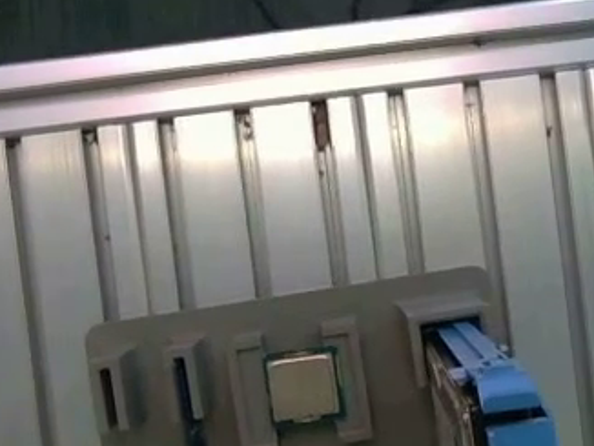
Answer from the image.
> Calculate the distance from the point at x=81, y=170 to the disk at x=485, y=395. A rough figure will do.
In the real scene, the point at x=81, y=170 and the disk at x=485, y=395 are separated by 0.25 metres, point to point.
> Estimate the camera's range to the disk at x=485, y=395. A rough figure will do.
Relative to the camera, the disk at x=485, y=395 sits at a depth of 0.21 metres.
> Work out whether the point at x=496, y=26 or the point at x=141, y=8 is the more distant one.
Looking at the point at x=496, y=26 and the point at x=141, y=8, the one further back is the point at x=141, y=8.
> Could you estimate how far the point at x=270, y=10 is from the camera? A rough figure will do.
The point at x=270, y=10 has a depth from the camera of 1.22 metres.
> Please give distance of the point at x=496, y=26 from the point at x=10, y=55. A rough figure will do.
The point at x=496, y=26 and the point at x=10, y=55 sit about 1.09 metres from each other.
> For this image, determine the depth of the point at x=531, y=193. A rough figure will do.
Measured from the camera, the point at x=531, y=193 is 0.37 metres away.
